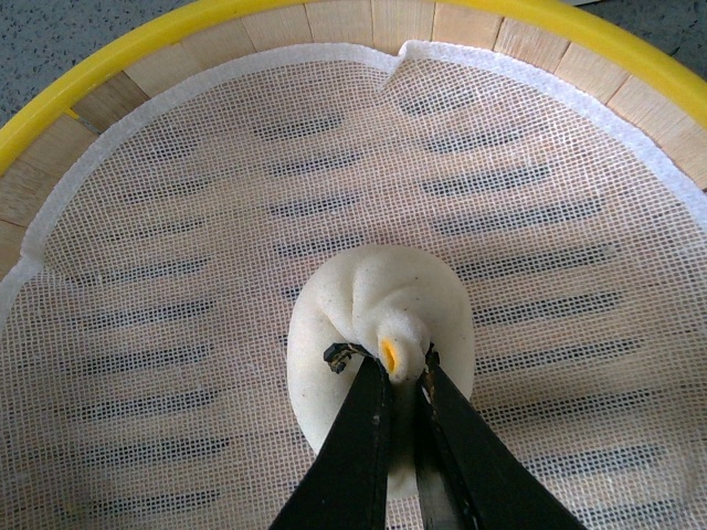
Prompt: Depth of the point at (256,251) from the viewer?
Response: 0.13 m

Prompt: The point at (122,364) closer than 0.06 m to the lens?
Response: No

Prompt: For the point at (610,78) and the point at (232,347), whose distance to the camera is larger?
Response: The point at (232,347)

Prompt: Say the depth of the point at (298,49).
Response: 0.12 m

Prompt: From the camera's point of view, is the point at (147,404) more than 0.05 m away?
Response: Yes

